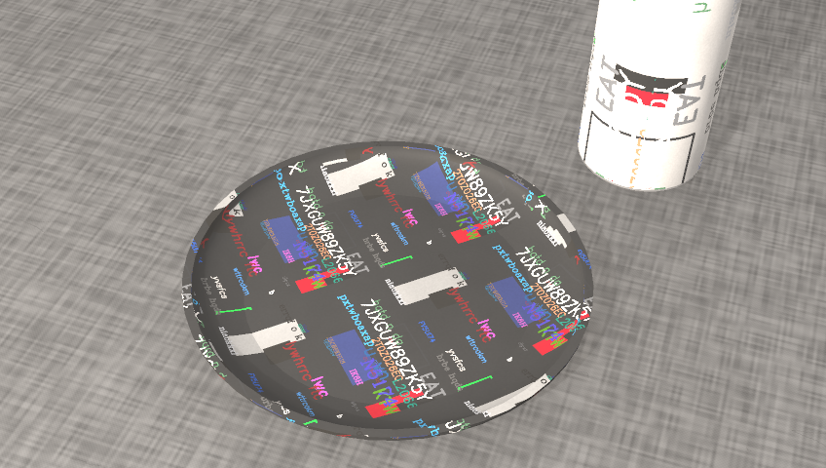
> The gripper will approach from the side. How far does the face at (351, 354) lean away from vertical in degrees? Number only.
90
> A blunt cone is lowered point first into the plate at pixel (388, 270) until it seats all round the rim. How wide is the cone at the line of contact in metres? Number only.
0.146
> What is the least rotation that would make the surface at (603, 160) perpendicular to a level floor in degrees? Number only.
0
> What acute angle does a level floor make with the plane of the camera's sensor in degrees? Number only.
46
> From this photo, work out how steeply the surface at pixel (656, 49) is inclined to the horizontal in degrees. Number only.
90
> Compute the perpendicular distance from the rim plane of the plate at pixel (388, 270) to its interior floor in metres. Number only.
0.011
